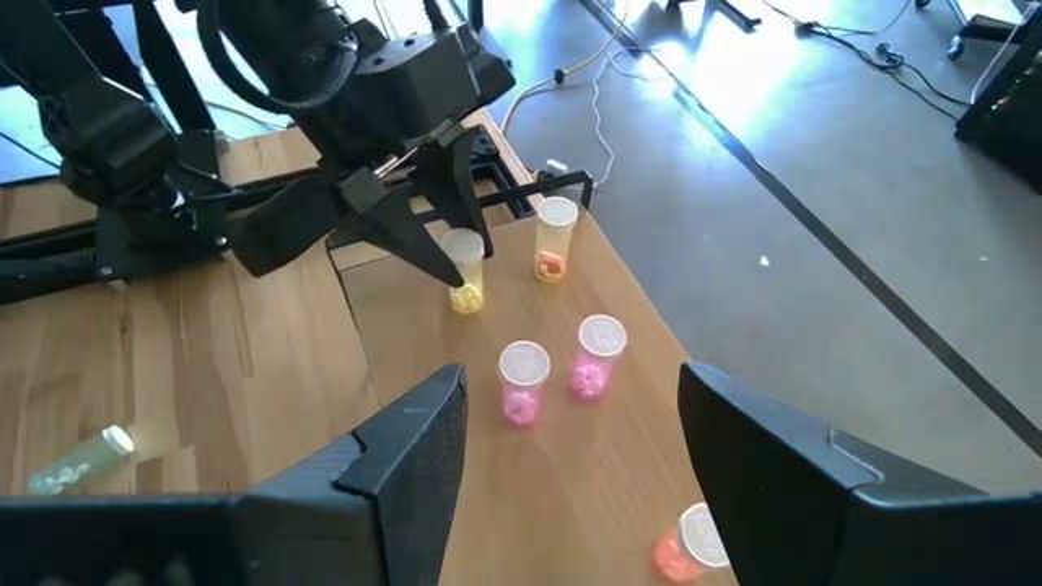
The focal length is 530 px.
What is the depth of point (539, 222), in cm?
34.0
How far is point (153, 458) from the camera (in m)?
0.435
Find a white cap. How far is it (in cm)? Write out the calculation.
Pixel: (523, 358)
Edges: (499, 363), (549, 363)
Apparent size = 549 - 499 = 50 px
Physical size: about 2.6 cm
Distance = focal length * physical size / apparent size = 530 * 2.6 / 50 = 27.6 cm
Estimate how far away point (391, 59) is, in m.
0.255
